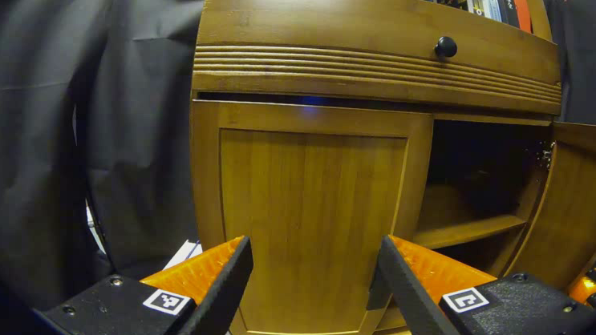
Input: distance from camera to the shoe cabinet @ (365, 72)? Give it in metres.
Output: 0.240 metres
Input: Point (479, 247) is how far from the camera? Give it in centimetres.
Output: 47.9 centimetres
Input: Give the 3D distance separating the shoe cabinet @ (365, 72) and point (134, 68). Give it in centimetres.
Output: 59.1 centimetres
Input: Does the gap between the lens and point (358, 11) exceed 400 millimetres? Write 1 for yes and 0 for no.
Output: 0
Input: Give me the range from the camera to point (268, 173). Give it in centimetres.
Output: 28.2 centimetres
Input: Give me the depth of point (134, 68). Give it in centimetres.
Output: 51.6 centimetres
